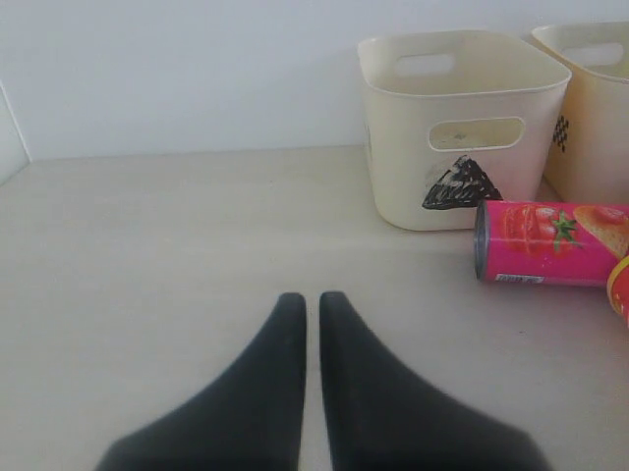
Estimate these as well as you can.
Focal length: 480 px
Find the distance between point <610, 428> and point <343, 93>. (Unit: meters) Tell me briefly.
approx 0.486 metres

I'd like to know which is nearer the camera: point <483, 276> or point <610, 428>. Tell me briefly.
point <610, 428>

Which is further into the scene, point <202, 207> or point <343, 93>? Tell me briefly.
Point <343, 93>.

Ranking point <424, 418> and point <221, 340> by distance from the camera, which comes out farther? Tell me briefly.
Looks like point <221, 340>.

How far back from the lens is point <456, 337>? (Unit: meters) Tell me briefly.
Depth: 0.364 metres.

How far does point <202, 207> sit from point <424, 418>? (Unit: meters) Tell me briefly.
Best guess: 0.523 metres.

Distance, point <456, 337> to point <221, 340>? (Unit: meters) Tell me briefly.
~0.179 metres

